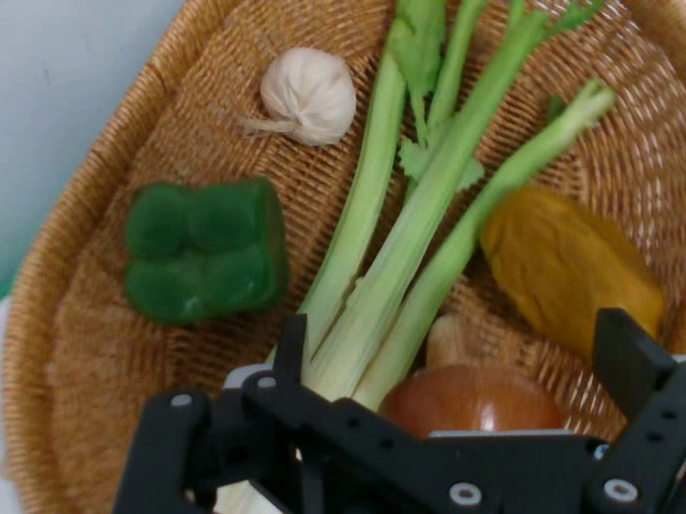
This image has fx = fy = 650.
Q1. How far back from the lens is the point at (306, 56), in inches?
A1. 12.6 in.

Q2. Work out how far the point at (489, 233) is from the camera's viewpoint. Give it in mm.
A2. 307 mm.

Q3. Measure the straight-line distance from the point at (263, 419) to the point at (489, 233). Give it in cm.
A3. 19.9 cm.

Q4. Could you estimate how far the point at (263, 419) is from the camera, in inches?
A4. 5.2 in.

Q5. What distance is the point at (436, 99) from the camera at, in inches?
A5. 13.8 in.

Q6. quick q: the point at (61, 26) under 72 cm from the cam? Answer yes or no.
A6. Yes.

